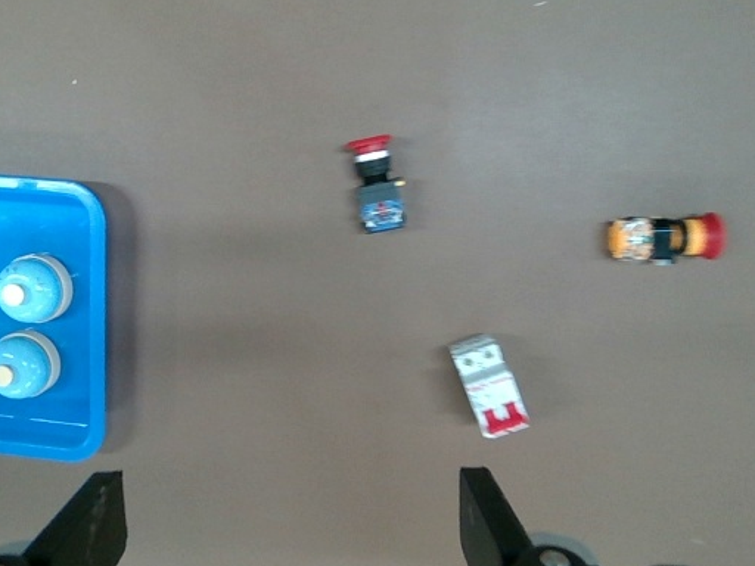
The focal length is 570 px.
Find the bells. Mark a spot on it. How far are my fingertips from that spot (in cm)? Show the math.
Where the fingertips would meet: at (291, 479), depth ≈ 16.4 cm
Bells: at (34, 289), depth ≈ 50.2 cm
Ahead = object depth - fingertip depth = 50.2 - 16.4 = 33.8 cm
Right of the fingertips ≈ -25.0 cm
Down from the fingertips ≈ -4.4 cm
Total distance = √(ahead² + right² + down²) = √(33.8² + (-25.0)² + (-4.4)²) = 42.3 cm
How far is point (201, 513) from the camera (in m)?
0.56
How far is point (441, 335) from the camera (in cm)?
51.0
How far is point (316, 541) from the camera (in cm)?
55.3
